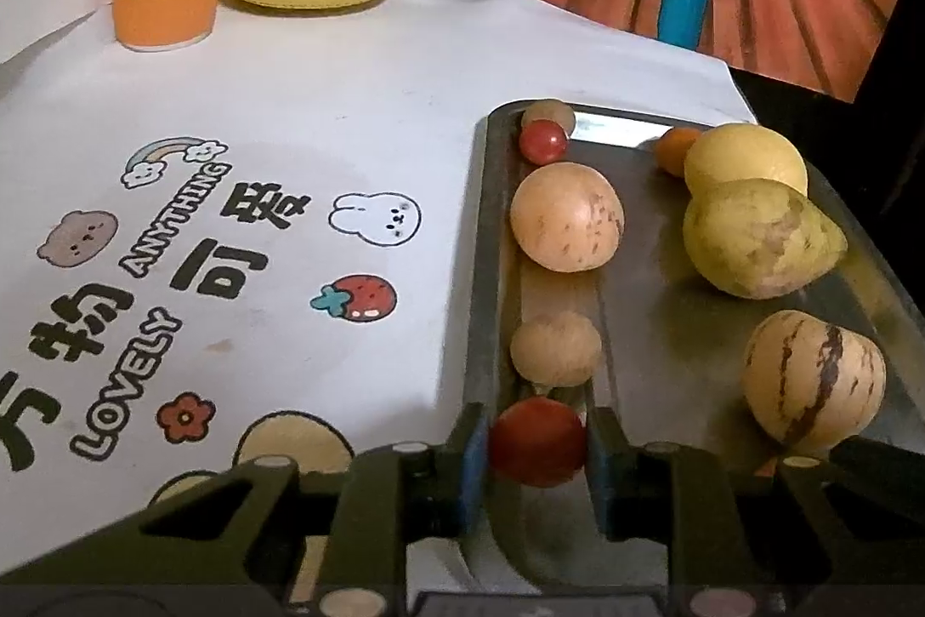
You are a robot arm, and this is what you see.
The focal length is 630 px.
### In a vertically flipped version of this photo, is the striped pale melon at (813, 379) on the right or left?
Right

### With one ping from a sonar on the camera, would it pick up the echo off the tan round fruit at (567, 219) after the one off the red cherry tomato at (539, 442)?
Yes

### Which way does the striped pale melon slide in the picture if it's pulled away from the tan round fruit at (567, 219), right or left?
Right

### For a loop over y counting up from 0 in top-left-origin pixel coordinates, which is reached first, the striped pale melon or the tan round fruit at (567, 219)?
The tan round fruit

